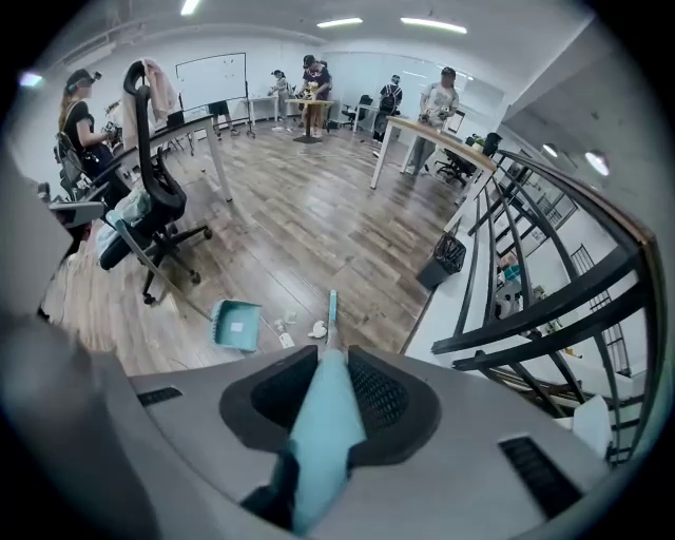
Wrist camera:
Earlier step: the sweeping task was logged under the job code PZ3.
[request] The trash at column 314, row 330 — depth?
[reply] It's roughly 772 mm from the lens.
[request] Estimate the distance that separates the trash at column 314, row 330 and the spot at pixel column 441, row 364.
[reply] I'd say 680 mm.
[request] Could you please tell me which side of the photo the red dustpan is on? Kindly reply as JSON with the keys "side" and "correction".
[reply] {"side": "left of centre", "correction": "The dustpan is light blue-green, not red."}
[request] what's the real distance the spot at pixel column 357, row 157 to the spot at pixel column 207, row 160
[reply] They're about 2349 mm apart.
[request] Tell me the distance from the viewpoint to the spot at pixel column 357, row 157.
[reply] The camera is 2150 mm from the spot at pixel column 357, row 157.
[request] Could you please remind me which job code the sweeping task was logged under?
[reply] Job code PZ3
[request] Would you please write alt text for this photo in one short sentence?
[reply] A gripper holds a blue-green handle in a bright room with desks, an office chair and several people in the background.
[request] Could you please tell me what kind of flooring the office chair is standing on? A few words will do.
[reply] Wood-look plank flooring
